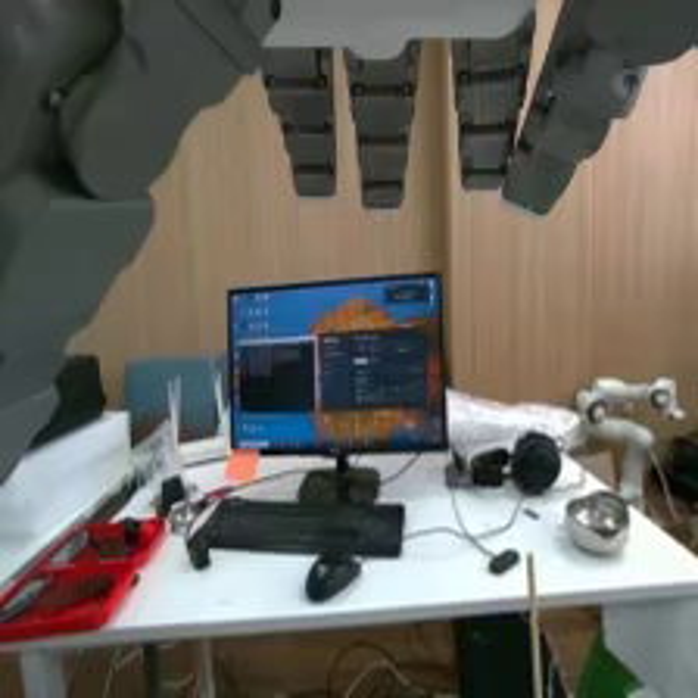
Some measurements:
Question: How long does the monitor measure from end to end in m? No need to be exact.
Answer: Based on the photo, the length of the monitor is estimated at 0.53m.

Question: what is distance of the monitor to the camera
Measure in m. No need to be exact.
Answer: The distance between the lens and the monitor is 1.06m.

